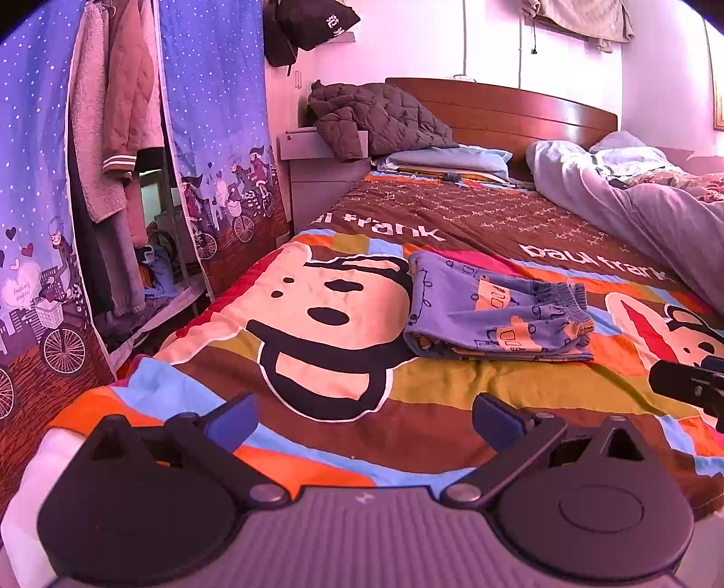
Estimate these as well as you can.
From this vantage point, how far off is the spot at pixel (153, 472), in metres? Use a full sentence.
From the lens, the spot at pixel (153, 472) is about 0.057 metres away.

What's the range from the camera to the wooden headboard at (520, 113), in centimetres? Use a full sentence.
The wooden headboard at (520, 113) lies at roughly 155.1 centimetres from the camera.

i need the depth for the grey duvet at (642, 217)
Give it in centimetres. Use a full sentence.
The distance from the camera to the grey duvet at (642, 217) is 64.6 centimetres.

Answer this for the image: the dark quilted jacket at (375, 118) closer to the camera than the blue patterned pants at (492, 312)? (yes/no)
no

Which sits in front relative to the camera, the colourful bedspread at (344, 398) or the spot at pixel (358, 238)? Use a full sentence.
Checking the colourful bedspread at (344, 398) against the spot at pixel (358, 238), the one with less depth is the colourful bedspread at (344, 398).

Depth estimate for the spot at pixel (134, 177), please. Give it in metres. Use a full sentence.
The spot at pixel (134, 177) has a depth from the camera of 0.708 metres.

